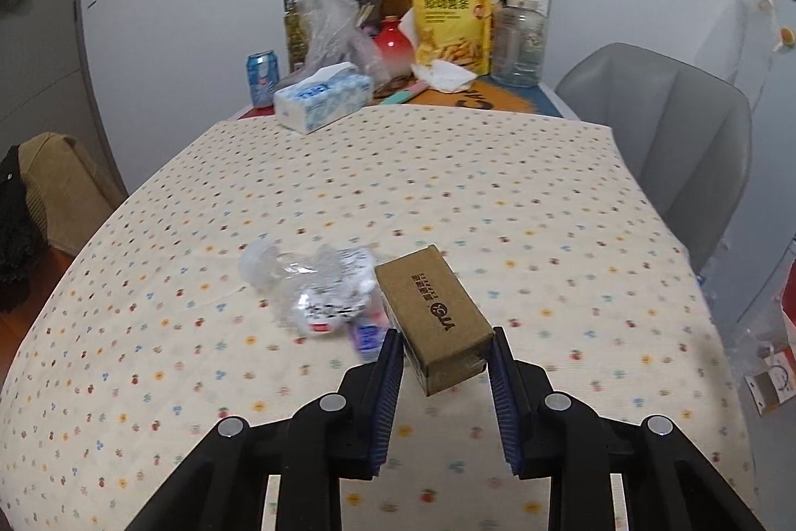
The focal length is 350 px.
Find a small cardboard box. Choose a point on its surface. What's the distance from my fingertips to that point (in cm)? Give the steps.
Where the fingertips would meet: at (441, 341), depth ~ 13.1 cm
Small cardboard box: at (447, 334), depth ~ 11.2 cm
Forward = object depth - fingertip depth = 11.2 - 13.1 = -1.9 cm
Right of the fingertips ~ 0.2 cm
Down from the fingertips ~ -0.8 cm
Total distance = sqrt(forward**2 + right**2 + down**2) = sqrt((-1.9)**2 + 0.2**2 + (-0.8)**2) = 2.1 cm
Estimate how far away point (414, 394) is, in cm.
18.5
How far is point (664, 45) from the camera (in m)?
0.764
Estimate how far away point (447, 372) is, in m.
0.114
